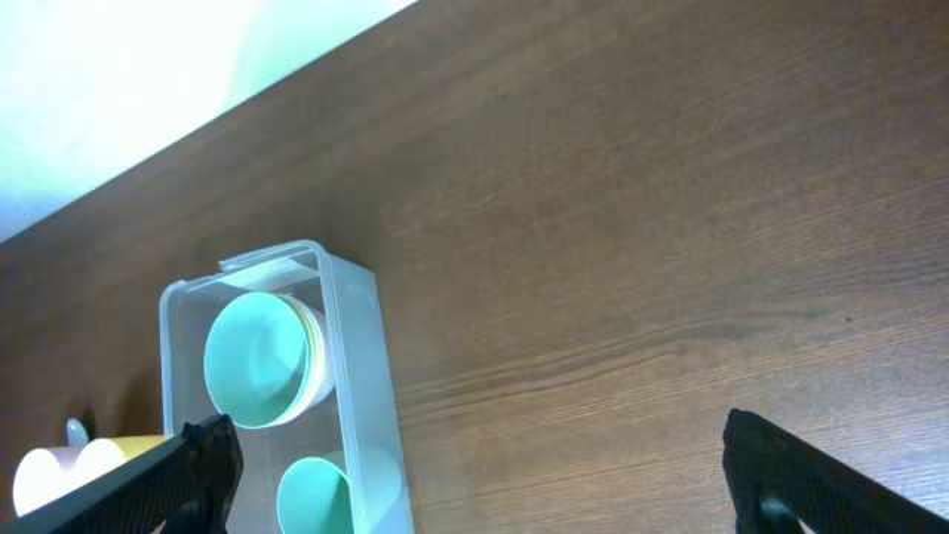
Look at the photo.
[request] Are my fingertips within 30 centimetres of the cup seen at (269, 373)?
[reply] nope
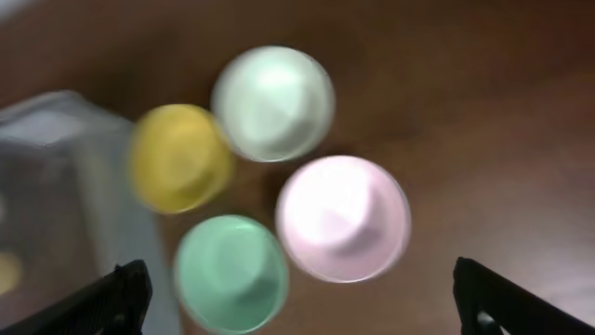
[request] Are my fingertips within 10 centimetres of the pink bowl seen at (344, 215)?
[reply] nope
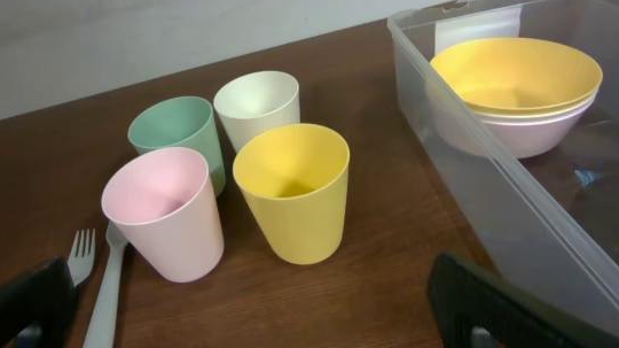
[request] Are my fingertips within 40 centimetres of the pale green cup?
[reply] yep
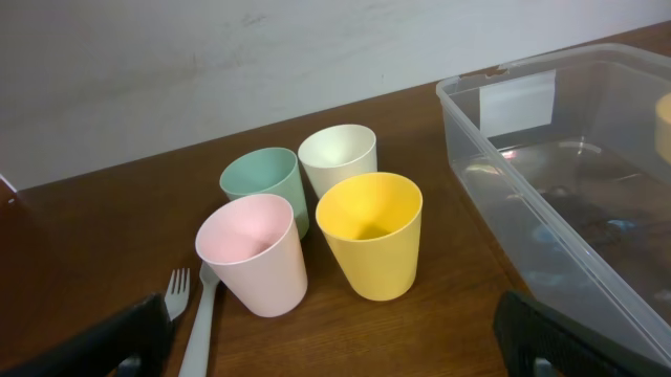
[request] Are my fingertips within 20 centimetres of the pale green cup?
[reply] nope
